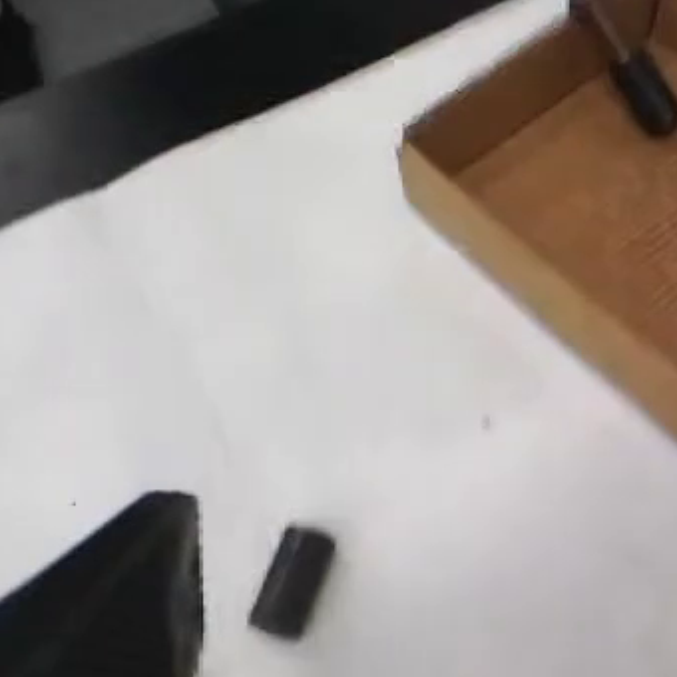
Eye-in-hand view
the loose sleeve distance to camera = 0.309 m
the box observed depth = 0.354 m
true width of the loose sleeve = 0.019 m
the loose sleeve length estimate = 0.035 m
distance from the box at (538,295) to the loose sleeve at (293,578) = 0.128 m
